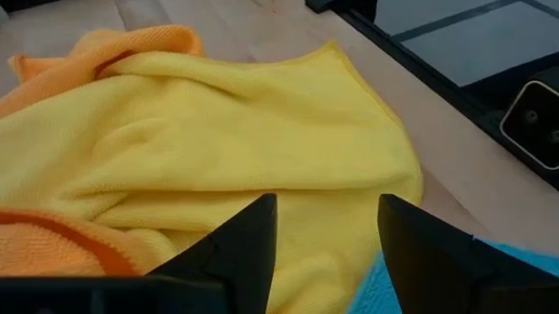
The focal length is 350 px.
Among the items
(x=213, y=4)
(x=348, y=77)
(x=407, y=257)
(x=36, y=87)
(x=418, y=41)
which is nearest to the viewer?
(x=407, y=257)

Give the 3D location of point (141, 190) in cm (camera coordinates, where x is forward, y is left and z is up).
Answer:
(18.4, 7.0, -1.7)

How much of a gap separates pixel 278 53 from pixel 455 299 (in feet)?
0.92

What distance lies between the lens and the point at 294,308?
0.512 feet

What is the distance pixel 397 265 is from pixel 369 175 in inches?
4.40

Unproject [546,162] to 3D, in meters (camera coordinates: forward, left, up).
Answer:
(0.198, -0.159, -0.004)

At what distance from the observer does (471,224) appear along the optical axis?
19.2 centimetres

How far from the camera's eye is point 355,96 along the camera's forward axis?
25.3 centimetres

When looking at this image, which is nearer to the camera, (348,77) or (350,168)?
(350,168)

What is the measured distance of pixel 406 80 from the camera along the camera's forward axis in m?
0.28

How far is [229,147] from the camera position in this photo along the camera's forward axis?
0.20 m

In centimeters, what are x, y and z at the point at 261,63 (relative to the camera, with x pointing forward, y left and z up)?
(27.7, 1.4, 7.4)

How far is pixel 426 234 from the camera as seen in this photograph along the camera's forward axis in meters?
0.07

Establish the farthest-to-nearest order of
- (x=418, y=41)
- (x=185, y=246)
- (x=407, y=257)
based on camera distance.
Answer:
(x=418, y=41) → (x=185, y=246) → (x=407, y=257)

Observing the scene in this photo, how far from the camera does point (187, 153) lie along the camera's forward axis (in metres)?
0.19

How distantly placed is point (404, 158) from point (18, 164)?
0.723 feet

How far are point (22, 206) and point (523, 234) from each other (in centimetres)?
26.9

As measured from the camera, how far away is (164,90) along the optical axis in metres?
0.24

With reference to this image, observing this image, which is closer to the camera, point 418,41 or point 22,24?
point 22,24

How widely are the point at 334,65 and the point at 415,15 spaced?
1.85 meters

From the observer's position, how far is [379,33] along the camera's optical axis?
32.3cm

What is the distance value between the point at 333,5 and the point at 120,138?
0.26 meters

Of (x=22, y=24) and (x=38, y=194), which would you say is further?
(x=22, y=24)
